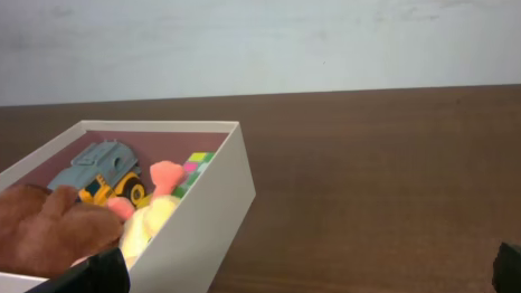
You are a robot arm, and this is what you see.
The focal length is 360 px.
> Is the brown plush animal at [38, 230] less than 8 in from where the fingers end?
Nope
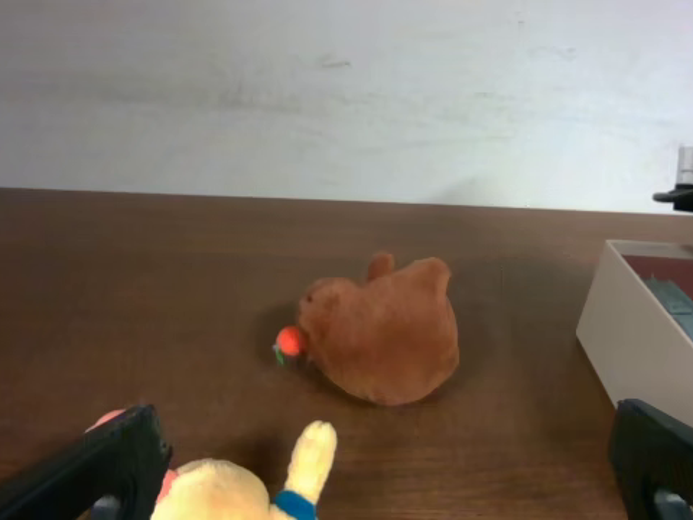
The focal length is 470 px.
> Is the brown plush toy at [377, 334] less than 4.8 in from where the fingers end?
Nope
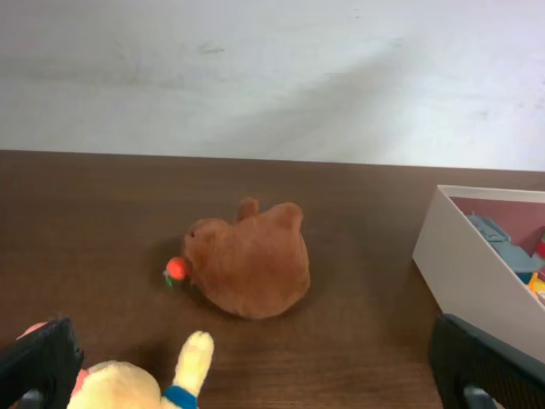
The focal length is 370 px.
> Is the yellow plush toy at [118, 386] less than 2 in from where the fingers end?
Nope
